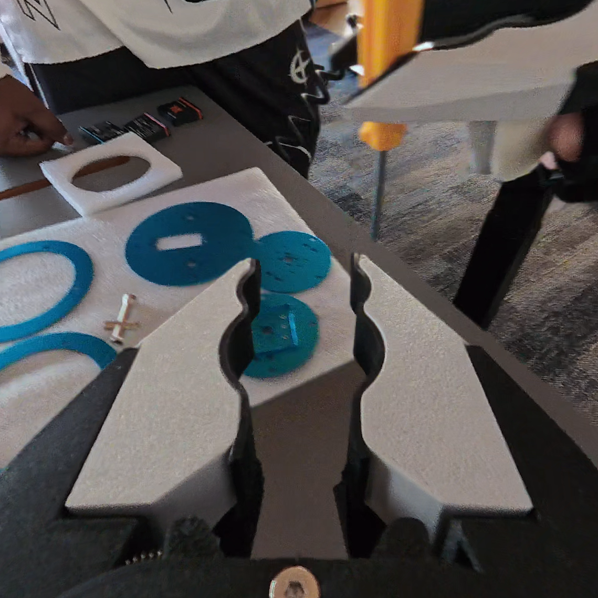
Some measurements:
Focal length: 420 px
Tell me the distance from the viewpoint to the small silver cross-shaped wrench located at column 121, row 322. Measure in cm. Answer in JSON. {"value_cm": 33.1}
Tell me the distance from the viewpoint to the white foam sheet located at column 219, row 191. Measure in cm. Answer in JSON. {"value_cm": 45.9}
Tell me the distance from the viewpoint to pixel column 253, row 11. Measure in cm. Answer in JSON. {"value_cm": 58.7}
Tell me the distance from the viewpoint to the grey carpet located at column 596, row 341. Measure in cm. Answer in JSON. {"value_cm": 116.5}
